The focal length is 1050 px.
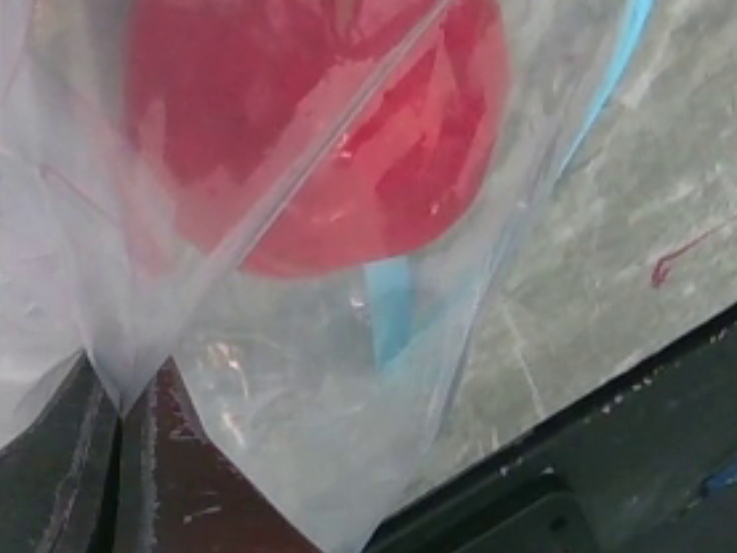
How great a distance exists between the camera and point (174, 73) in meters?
0.21

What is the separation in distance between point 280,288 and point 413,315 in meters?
0.05

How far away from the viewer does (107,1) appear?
0.689 ft

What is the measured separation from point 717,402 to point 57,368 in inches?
8.95

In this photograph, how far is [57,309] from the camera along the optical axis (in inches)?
9.35

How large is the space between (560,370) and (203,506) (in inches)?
10.23

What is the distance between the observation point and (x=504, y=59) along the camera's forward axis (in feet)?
0.79

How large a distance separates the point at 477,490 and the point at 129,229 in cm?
17.0

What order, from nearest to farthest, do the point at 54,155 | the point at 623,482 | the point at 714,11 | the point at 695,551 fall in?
the point at 54,155, the point at 714,11, the point at 623,482, the point at 695,551

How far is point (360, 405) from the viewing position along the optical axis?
1.001 feet

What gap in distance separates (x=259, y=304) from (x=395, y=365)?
2.17 inches

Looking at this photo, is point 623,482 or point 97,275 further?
point 623,482

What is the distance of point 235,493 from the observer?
3.62 inches

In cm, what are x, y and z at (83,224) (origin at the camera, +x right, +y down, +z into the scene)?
(-6.4, -1.2, 22.8)

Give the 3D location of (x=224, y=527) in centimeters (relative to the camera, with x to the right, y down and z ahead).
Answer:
(-1.2, 2.0, 8.4)

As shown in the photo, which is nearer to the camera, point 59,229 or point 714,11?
point 59,229

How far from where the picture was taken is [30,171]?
0.22 meters

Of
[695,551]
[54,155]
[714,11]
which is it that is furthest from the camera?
[695,551]

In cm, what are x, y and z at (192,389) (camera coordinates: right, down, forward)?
(-4.7, 3.0, 27.3)

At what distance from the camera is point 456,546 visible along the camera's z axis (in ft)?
1.16

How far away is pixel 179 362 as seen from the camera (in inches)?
10.46

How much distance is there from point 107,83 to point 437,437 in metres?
0.17

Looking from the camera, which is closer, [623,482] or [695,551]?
[623,482]
